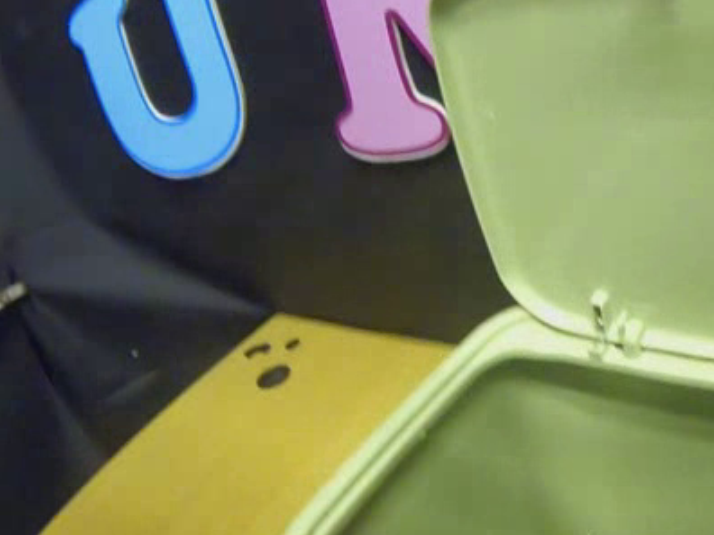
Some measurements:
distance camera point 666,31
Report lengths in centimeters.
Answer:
15.4 cm.
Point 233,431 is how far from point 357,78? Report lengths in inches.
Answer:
Roughly 19.7 in in a straight line.
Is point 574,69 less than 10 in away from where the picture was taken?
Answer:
yep
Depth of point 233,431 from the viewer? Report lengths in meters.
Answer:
Depth: 0.715 m.
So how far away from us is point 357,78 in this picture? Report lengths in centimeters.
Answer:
Estimated at 45.6 cm.
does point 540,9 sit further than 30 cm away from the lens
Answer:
nope
